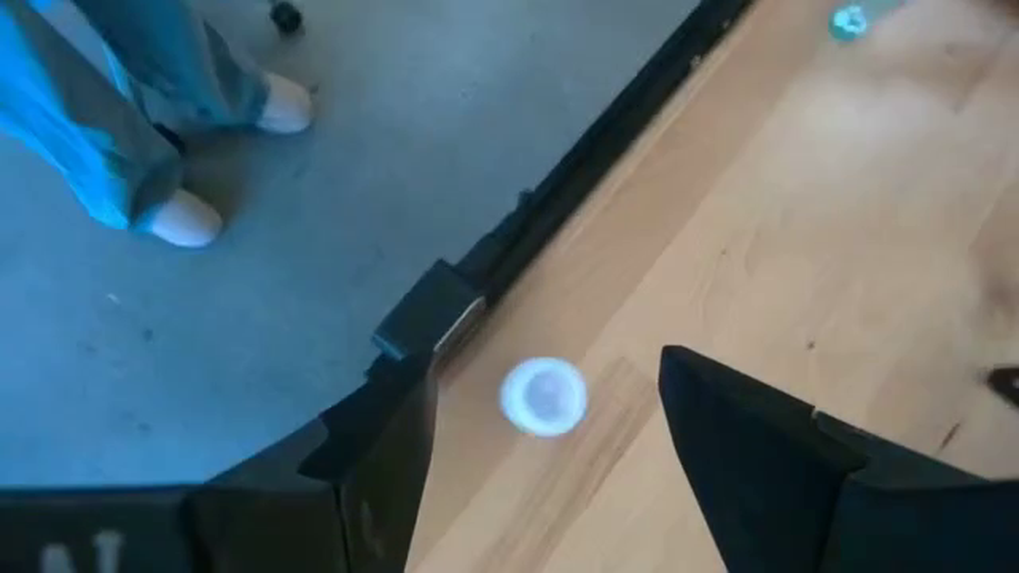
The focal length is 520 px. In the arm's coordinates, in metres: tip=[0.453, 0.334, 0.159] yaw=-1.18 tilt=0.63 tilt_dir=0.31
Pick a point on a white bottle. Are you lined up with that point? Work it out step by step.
White bottle: pixel (543, 395)
Spot straight below the gripper: (521, 399)
Gap right in the image: about 0.008 m
Gap up in the image: about 0.002 m
Image right, in the arm's axes = (cos(yaw), sin(yaw)) = (cos(-1.18), sin(-1.18)) = (0.381, -0.925)
Image up, in the arm's axes = (-sin(yaw), cos(yaw)) = (0.925, 0.381)
Move = gap right * image right + gap up * image up = 0.008 * (0.381, -0.925) + 0.002 * (0.925, 0.381) = (0.005, -0.007) m
New position = tip + move = (0.453, 0.334) + (0.005, -0.007) = (0.458, 0.327) m
Distance to move = sqrt(0.005^2 + (-0.007)^2) = 0.009 m
Lined up (within 0.02 m)? 0.009 < 0.02, so yes
